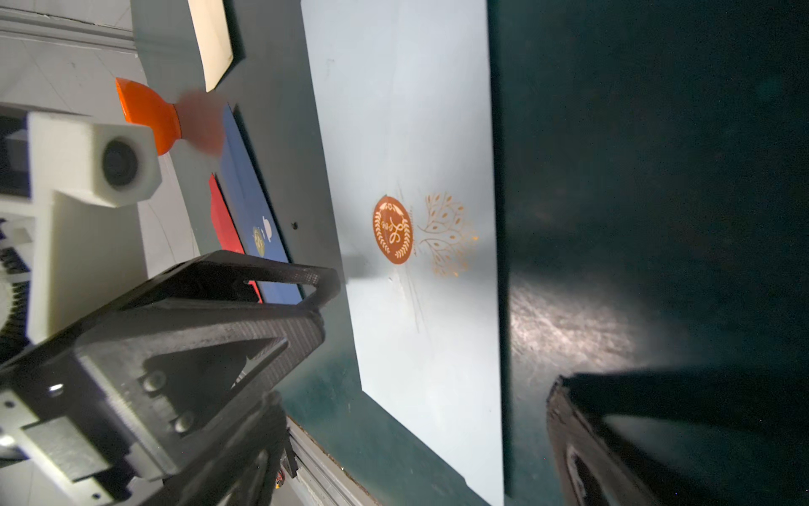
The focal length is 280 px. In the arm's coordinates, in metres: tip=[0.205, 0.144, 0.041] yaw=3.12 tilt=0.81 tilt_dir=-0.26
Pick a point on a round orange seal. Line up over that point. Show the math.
Round orange seal: at (392, 220)
Spot straight below the gripper: (472, 361)
Gap right in the image ≈ -0.047 m
Gap up in the image ≈ 0.049 m
Image right, in the arm's axes = (cos(yaw), sin(yaw)) = (cos(3.12), sin(3.12)) = (-1.000, 0.022)
Image up, in the arm's axes = (-sin(yaw), cos(yaw)) = (-0.022, -1.000)
Move = gap right · image right + gap up · image up = -0.047 · (-1.000, 0.022) + 0.049 · (-0.022, -1.000) = (0.046, -0.050) m
New position = tip + move = (0.205, 0.144) + (0.046, -0.050) = (0.251, 0.094) m
Length of the move = √(0.046² + (-0.050)²) = 0.068 m
Lined up before the move (within 0.02 m)? 0.068 ≥ 0.02, so no
